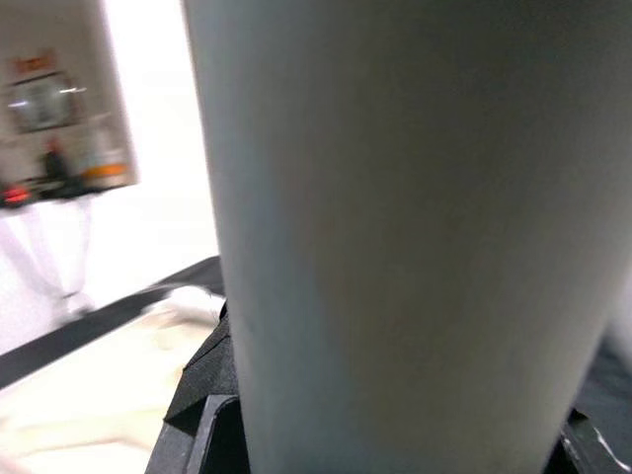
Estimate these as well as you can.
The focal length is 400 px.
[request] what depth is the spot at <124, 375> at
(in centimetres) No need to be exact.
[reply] 49 centimetres
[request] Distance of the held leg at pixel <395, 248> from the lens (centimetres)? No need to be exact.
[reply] 4 centimetres
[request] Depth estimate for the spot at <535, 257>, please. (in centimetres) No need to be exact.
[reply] 4 centimetres
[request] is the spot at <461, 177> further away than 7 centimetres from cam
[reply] no
